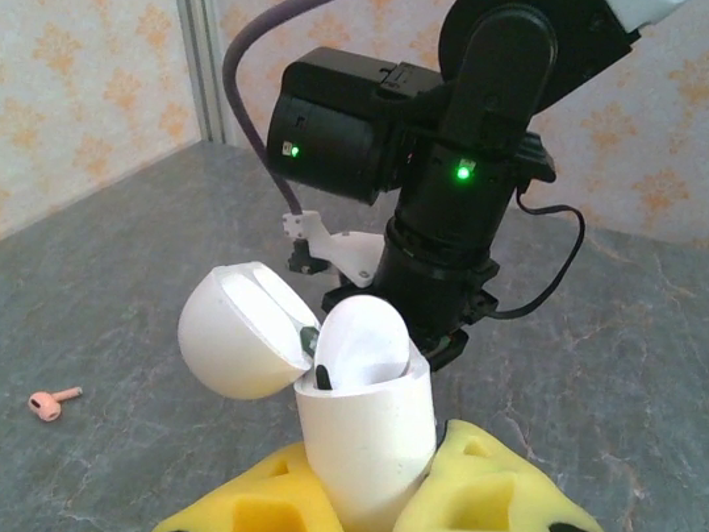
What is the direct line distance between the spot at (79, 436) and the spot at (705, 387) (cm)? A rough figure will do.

45 centimetres

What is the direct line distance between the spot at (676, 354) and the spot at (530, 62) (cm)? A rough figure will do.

33 centimetres

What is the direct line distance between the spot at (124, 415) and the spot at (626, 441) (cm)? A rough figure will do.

35 centimetres

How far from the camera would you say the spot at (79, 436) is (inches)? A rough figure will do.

14 inches

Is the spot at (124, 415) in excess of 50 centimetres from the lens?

no

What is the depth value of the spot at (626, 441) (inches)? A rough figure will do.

13 inches

